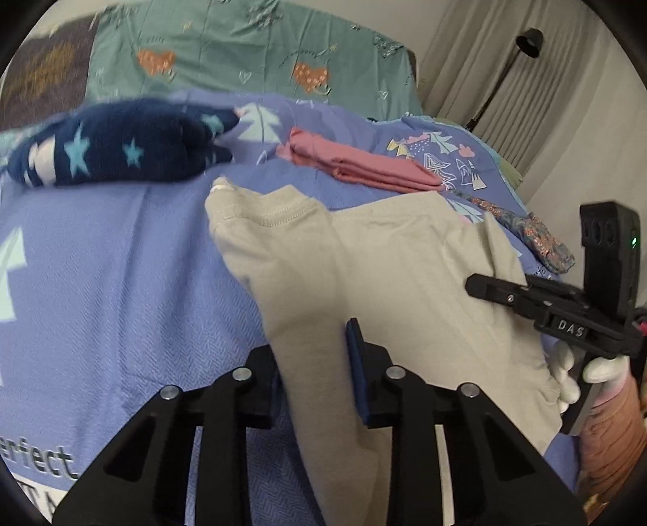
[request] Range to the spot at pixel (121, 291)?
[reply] From where the picture was taken, the spot at pixel (121, 291) is about 109 millimeters away.
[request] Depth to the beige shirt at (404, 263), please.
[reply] The camera sees the beige shirt at (404, 263) at a depth of 175 millimeters.
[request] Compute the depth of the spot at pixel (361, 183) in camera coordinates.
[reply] The z-distance from the camera to the spot at pixel (361, 183) is 288 millimeters.
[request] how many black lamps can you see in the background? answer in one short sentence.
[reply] there is one black lamp.
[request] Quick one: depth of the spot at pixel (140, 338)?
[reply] The z-distance from the camera to the spot at pixel (140, 338) is 99 millimeters.
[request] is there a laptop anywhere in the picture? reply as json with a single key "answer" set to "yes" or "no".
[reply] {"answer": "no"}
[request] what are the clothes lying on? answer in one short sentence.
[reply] they're lying on a bed with blue patterned bedding.
